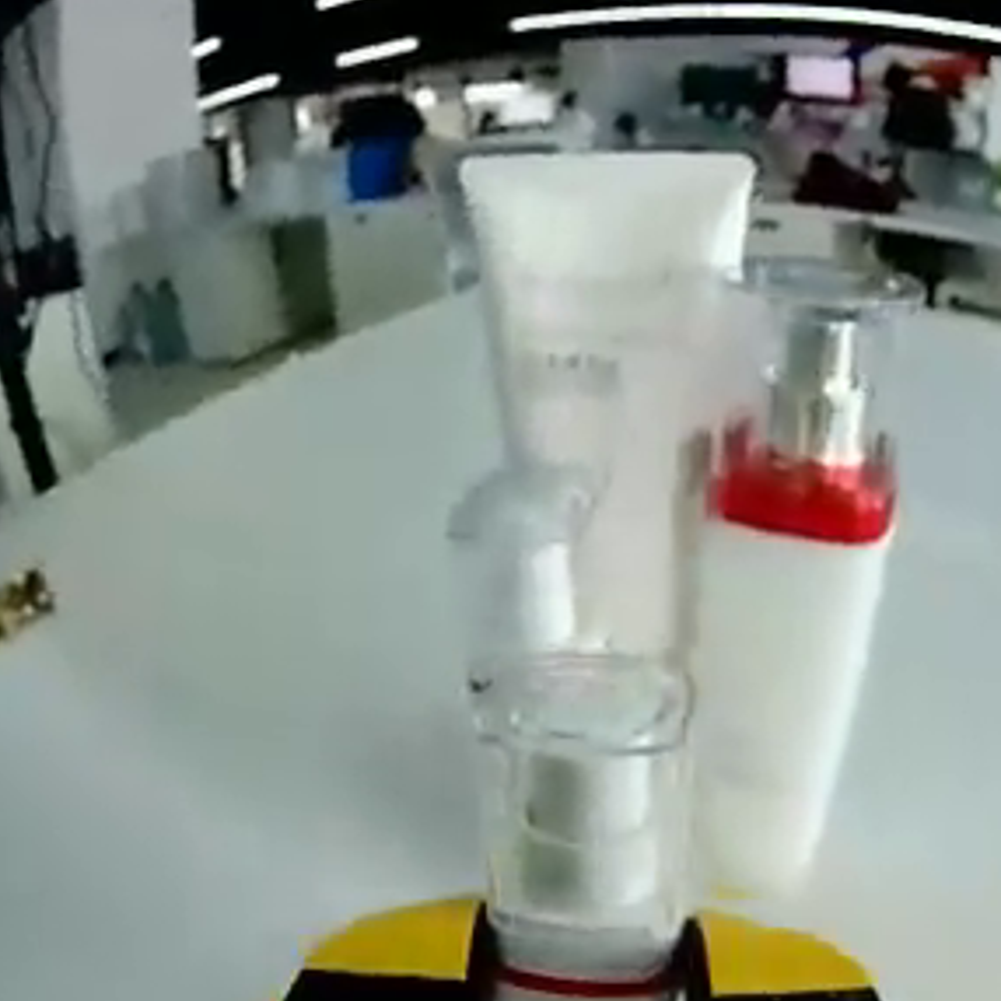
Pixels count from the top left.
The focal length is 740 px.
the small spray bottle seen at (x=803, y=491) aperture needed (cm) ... 3.9
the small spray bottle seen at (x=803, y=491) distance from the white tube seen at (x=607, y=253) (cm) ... 6.1
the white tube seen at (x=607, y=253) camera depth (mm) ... 139
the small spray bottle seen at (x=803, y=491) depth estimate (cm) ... 13.7
